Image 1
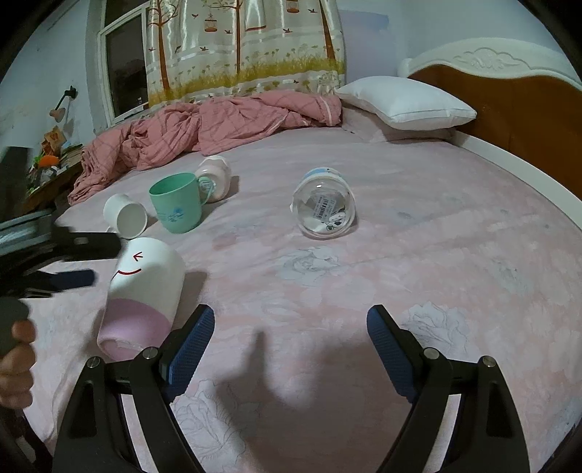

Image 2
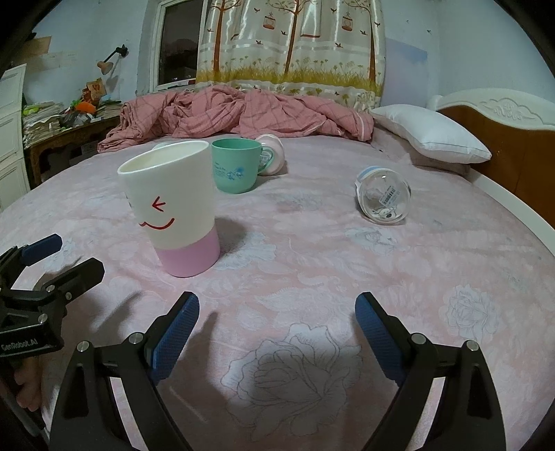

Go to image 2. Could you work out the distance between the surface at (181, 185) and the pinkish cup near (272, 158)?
12.8 in
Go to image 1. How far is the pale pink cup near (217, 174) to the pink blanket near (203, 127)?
28.3 in
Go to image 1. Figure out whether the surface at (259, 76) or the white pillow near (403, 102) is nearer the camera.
the white pillow near (403, 102)
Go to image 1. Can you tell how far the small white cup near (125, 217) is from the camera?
13.5 in
